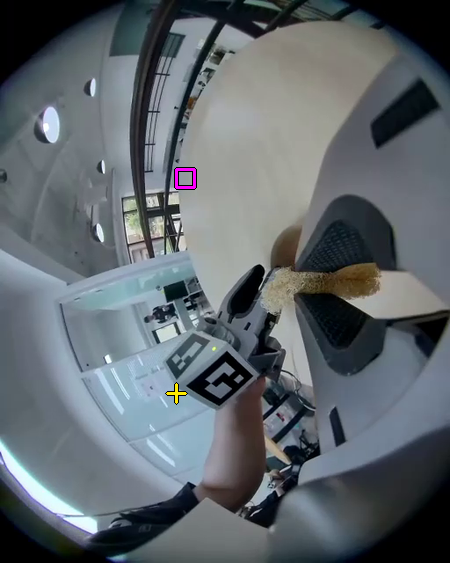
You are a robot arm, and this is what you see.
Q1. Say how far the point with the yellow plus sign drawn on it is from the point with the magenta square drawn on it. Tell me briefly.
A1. Somewhere around 1798 mm.

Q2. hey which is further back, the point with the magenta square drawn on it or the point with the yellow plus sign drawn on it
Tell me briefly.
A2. The point with the yellow plus sign drawn on it, by depth.

